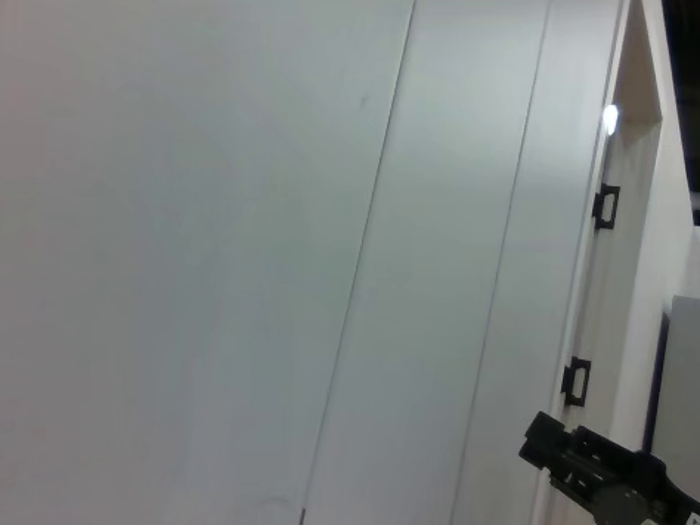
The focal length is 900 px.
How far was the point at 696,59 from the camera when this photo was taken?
3.98 m

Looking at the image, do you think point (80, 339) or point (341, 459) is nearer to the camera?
point (80, 339)

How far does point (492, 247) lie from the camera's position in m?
1.05

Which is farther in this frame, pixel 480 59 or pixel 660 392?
pixel 660 392

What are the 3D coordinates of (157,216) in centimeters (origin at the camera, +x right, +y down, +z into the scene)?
(-10.2, -2.4, 47.2)

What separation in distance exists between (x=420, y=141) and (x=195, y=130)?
0.34 meters

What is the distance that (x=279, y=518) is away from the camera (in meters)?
0.64

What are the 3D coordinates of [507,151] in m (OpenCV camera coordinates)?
(0.183, -0.130, 1.056)

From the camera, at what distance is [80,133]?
1.361ft

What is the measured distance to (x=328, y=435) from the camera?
0.70 m

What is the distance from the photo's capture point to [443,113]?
2.745 ft

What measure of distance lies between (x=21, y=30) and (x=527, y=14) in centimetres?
78.1

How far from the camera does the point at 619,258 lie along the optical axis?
2.00 meters

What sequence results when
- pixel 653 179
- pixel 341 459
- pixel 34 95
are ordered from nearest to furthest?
pixel 34 95, pixel 341 459, pixel 653 179

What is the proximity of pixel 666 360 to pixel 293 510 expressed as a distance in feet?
7.27

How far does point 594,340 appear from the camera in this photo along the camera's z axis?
197.7 cm

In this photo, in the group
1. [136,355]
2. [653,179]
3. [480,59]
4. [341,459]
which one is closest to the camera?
[136,355]

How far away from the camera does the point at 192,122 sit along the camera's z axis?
0.49 m

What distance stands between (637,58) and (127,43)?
1.63m

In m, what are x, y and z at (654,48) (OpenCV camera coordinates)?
(0.654, -0.461, 1.962)

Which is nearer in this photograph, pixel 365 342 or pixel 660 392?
pixel 365 342

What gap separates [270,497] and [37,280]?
28.3 cm

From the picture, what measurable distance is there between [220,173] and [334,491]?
12.31 inches
